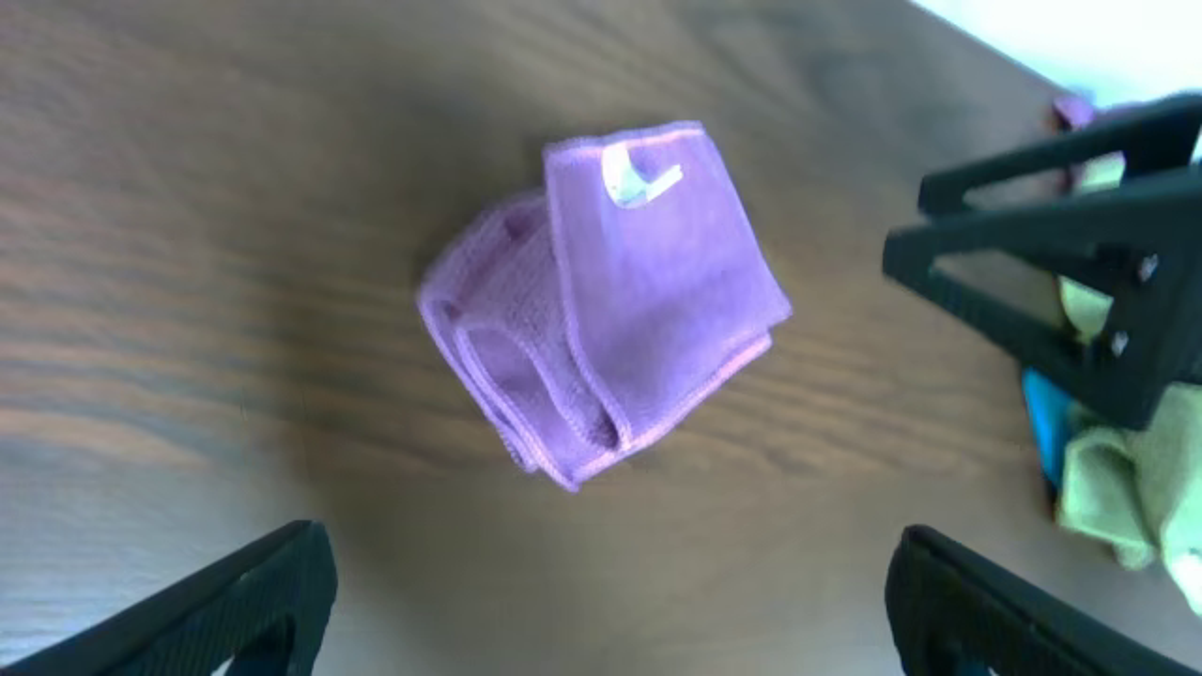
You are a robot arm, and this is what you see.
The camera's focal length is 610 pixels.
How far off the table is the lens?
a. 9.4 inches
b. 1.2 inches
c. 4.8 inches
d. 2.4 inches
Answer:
a. 9.4 inches
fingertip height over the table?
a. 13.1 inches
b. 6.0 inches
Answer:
b. 6.0 inches
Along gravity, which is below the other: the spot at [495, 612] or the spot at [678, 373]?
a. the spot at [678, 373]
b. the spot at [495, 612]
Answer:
b. the spot at [495, 612]
